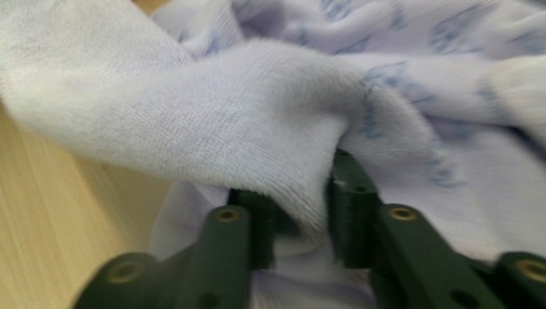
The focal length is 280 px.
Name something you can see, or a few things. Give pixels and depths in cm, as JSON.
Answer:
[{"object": "white towel", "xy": [258, 129], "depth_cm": 8.3}]

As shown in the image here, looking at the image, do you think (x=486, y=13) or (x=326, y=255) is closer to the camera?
(x=326, y=255)

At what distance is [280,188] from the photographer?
3.18 inches

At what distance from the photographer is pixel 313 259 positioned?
0.097m

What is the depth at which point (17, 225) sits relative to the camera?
0.173 metres

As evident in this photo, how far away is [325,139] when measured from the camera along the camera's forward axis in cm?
9.3

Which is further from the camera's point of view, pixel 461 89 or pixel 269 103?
pixel 461 89

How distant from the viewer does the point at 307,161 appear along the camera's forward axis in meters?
0.087

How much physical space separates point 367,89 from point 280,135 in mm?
36

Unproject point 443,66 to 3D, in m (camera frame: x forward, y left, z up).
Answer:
(0.155, -0.095, 0.049)

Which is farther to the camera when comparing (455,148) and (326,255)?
(455,148)

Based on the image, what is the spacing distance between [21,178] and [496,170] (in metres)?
0.281

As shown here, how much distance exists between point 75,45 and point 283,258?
0.114m

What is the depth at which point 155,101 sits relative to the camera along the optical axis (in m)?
0.085

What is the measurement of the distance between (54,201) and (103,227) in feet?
0.159

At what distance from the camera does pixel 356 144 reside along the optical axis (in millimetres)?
108

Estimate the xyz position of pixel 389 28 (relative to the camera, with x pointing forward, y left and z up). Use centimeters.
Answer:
(18.1, -7.6, 8.1)

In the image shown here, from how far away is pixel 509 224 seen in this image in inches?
3.70
